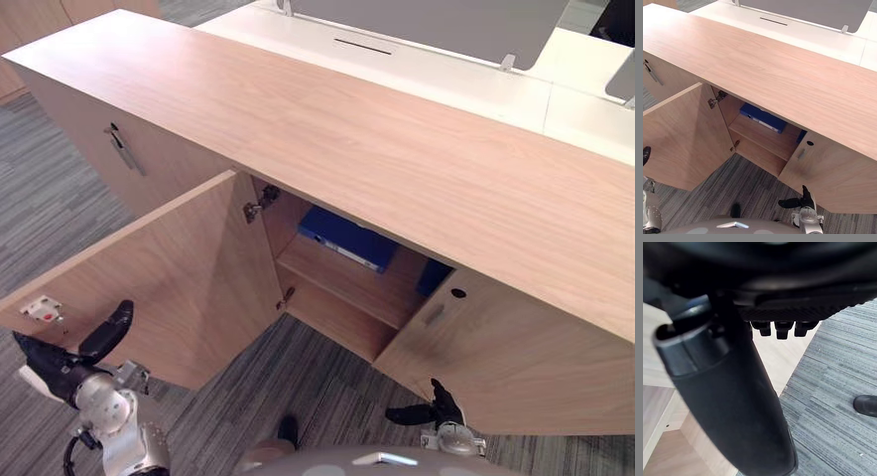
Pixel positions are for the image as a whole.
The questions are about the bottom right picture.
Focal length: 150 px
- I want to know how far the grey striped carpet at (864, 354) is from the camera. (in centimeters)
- I'd estimate 51.7 cm.
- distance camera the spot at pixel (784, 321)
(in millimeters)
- Roughly 83 mm.
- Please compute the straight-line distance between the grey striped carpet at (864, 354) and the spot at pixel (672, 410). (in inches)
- Around 23.7 in, point to point.
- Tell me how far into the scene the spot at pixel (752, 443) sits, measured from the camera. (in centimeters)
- The camera is 6.1 cm from the spot at pixel (752, 443).
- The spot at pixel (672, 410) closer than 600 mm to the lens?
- Yes.
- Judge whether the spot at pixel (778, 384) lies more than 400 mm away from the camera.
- Yes.
